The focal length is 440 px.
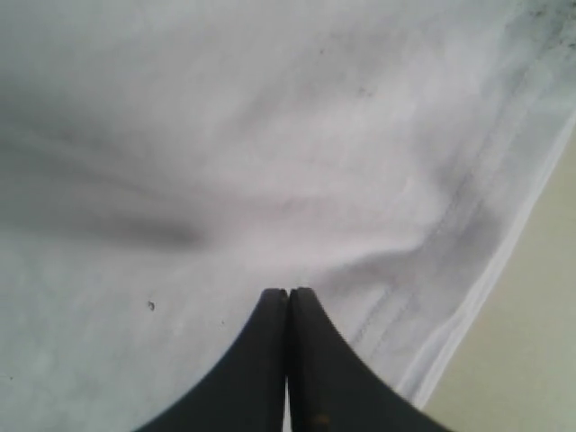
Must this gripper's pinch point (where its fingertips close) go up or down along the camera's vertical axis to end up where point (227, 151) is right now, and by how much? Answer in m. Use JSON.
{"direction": "up", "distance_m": 0.049}

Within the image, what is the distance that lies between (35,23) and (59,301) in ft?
0.349

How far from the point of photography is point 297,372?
8.9 centimetres

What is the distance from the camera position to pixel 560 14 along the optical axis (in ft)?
0.487

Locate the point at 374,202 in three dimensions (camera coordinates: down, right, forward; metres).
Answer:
(0.002, 0.032, 0.161)

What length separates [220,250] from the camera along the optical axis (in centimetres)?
16.9

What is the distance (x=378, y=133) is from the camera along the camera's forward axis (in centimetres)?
15.9

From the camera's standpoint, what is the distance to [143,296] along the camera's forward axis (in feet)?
0.572

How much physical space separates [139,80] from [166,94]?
11 mm

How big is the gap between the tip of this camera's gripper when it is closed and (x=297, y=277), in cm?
4.7

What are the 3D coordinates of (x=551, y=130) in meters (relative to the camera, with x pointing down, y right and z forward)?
(-0.023, 0.090, 0.153)

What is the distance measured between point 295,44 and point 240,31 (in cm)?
2.0

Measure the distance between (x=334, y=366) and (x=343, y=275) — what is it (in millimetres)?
87

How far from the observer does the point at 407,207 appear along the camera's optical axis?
0.160m

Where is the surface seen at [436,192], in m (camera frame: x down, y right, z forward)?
(-0.002, 0.053, 0.159)

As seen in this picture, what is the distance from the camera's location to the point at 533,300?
0.160m

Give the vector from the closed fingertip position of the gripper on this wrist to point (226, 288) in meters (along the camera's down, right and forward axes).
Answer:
(0.003, -0.023, 0.050)

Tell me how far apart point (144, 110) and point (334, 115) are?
7.1 cm

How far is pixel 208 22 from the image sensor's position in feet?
0.526

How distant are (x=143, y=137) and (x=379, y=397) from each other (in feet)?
0.430

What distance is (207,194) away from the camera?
0.168 m

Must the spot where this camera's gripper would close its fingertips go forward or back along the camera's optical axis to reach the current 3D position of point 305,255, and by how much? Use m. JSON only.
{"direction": "forward", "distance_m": 0.046}
